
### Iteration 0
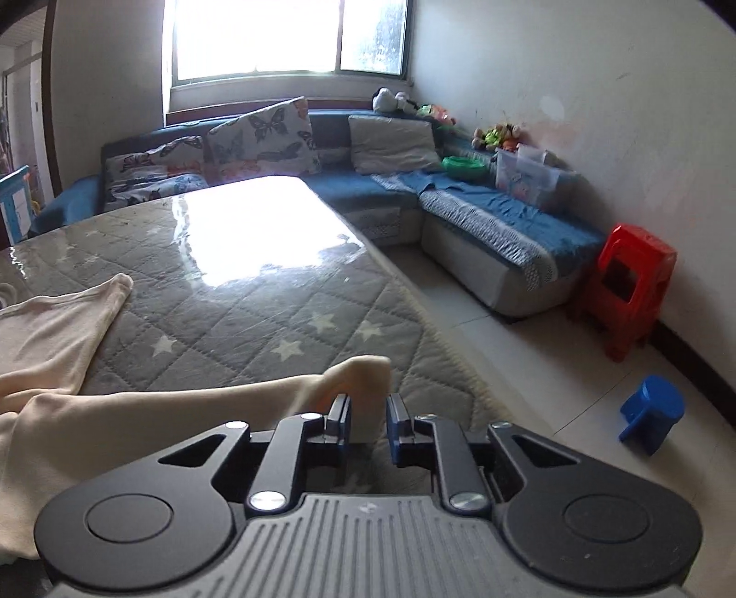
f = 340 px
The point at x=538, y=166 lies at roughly 1.5m from the camera.
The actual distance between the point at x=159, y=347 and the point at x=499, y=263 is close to 1.3m.
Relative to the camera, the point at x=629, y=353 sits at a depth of 1.3m.
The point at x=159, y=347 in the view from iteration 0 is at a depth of 0.2m.
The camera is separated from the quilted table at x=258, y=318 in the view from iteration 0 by 0.3m.

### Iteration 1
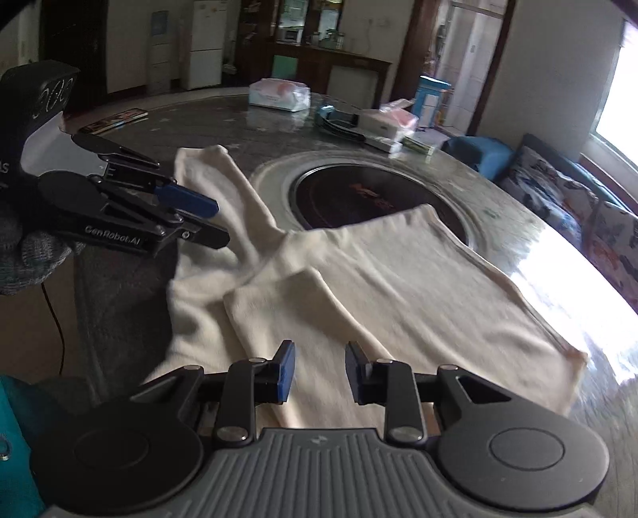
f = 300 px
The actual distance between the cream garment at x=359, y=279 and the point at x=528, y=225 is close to 0.4m.

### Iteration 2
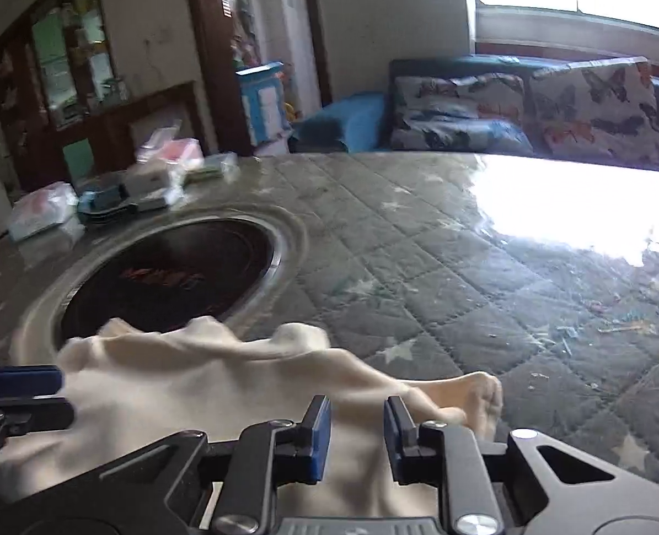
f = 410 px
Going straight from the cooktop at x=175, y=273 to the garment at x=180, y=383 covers 0.2m.
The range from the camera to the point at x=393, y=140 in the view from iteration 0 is 1.9m.
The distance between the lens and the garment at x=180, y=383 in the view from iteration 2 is 0.2m.
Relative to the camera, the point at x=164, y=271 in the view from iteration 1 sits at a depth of 0.2m.
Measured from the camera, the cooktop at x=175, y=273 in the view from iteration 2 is 0.4m away.
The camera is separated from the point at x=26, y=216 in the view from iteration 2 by 0.6m.
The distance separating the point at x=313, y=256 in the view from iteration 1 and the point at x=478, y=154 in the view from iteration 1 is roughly 1.3m.
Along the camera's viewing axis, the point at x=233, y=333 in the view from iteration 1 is 0.2m out.
